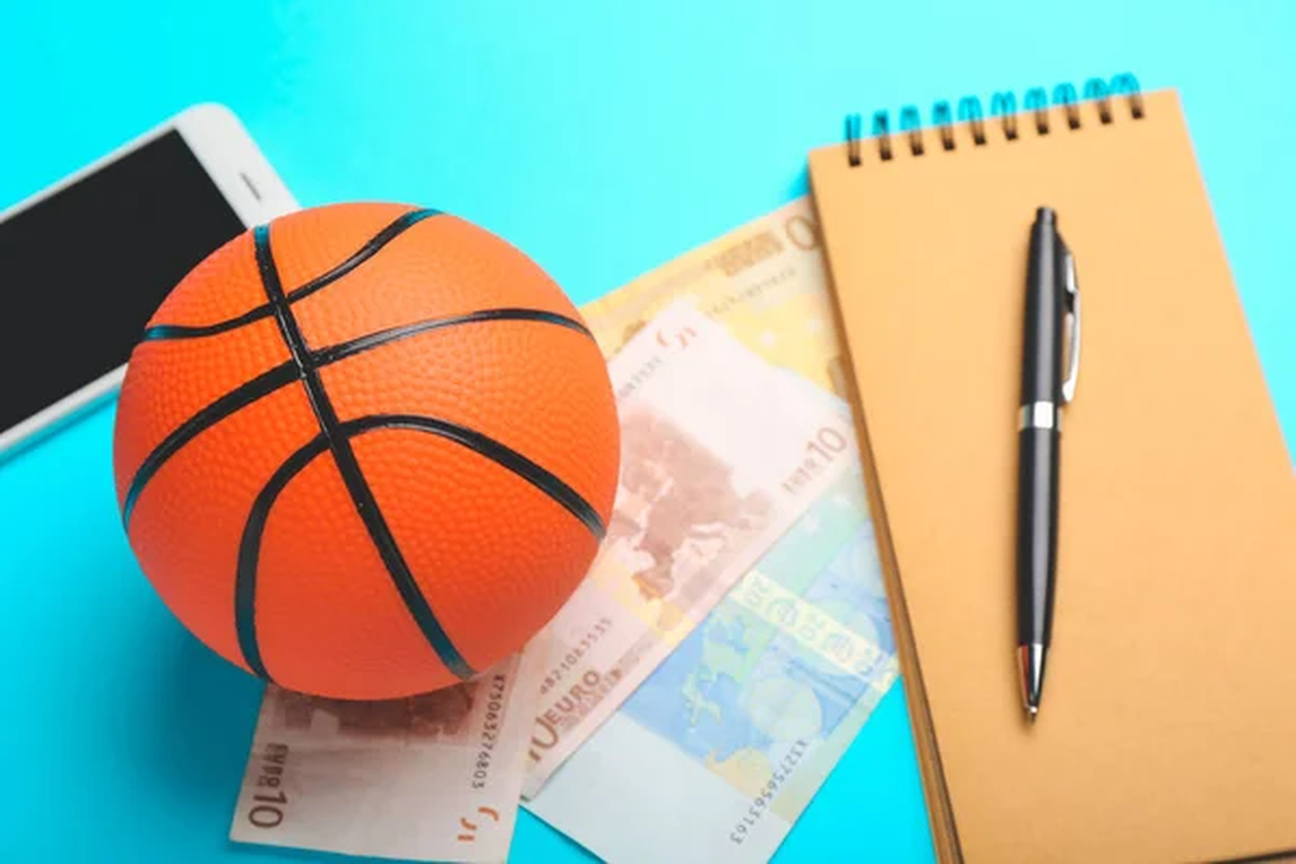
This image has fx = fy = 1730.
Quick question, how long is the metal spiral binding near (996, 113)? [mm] Approx. 86 mm
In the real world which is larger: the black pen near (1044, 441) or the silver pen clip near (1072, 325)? The black pen
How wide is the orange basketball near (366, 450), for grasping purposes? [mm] Approx. 112 mm
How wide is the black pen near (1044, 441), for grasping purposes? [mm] Approx. 12 mm
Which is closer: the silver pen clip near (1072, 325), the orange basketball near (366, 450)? The orange basketball
